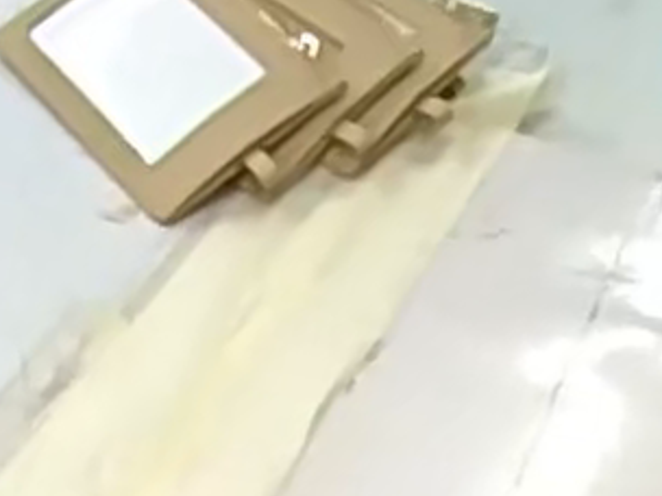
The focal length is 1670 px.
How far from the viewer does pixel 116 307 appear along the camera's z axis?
489 mm

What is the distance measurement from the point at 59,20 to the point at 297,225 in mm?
117

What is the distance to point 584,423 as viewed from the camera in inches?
18.29

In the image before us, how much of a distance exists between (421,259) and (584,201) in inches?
2.24

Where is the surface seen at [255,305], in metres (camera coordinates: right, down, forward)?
(-0.022, 0.017, 0.493)

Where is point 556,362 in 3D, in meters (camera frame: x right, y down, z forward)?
(0.062, 0.032, 0.480)

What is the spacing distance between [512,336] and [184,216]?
0.107 m

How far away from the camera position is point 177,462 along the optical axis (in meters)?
0.448

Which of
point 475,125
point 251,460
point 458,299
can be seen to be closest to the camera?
point 251,460

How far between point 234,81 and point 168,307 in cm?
8.3

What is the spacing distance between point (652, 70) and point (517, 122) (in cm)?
6.5

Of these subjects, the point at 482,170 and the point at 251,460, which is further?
the point at 482,170

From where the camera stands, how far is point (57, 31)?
0.561 m

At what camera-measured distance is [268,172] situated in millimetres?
516

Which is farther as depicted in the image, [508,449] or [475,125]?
[475,125]

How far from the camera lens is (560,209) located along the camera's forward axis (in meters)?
0.524

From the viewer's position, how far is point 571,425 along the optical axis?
0.463m

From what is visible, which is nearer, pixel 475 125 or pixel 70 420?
pixel 70 420

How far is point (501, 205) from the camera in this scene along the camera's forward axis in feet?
1.722

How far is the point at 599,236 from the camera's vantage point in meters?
0.515

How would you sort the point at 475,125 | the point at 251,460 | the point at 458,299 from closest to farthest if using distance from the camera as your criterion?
the point at 251,460 → the point at 458,299 → the point at 475,125

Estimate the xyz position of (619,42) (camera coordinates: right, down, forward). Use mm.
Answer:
(100, -72, 597)

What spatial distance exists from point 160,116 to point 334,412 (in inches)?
4.87
